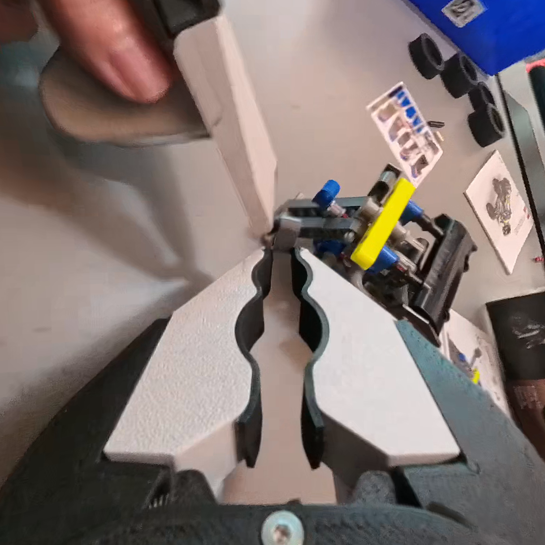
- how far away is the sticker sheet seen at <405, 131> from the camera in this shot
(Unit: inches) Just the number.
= 12.7
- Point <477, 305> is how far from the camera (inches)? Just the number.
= 12.7
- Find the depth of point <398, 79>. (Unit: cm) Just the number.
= 34.2
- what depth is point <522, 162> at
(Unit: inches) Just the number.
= 20.0
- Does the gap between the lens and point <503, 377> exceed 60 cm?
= no
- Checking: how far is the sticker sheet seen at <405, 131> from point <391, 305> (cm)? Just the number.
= 22.7
